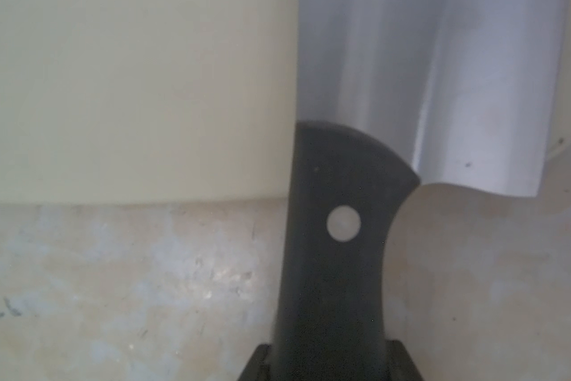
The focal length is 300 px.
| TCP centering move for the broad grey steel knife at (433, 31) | 3 cm right, 8 cm up |
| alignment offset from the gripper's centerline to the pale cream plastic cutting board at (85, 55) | 7 cm left, 8 cm up |
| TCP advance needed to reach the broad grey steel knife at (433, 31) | 2 cm |
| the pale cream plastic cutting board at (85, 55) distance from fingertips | 11 cm |
